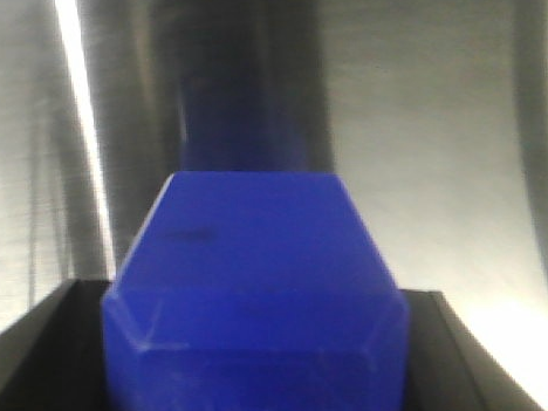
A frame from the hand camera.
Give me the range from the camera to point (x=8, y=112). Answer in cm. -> 17.7cm
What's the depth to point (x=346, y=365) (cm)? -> 7.6cm
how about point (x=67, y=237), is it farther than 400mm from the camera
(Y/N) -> N
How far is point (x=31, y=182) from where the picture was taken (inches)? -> 7.3in
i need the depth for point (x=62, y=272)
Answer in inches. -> 7.6in
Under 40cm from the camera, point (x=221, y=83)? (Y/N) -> Y
